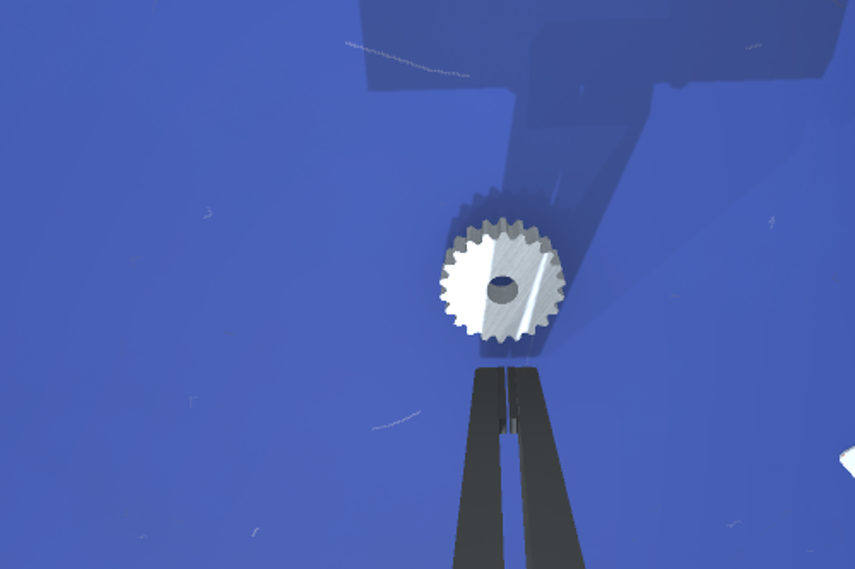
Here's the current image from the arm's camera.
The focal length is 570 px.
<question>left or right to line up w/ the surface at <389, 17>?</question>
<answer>left</answer>
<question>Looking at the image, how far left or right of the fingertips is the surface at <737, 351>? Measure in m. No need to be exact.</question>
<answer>0.07 m to the right</answer>
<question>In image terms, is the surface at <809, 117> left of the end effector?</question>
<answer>nope</answer>
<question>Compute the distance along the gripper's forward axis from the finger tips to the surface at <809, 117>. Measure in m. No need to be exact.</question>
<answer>0.01 m</answer>
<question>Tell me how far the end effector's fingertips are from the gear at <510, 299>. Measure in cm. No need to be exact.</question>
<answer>3 cm</answer>
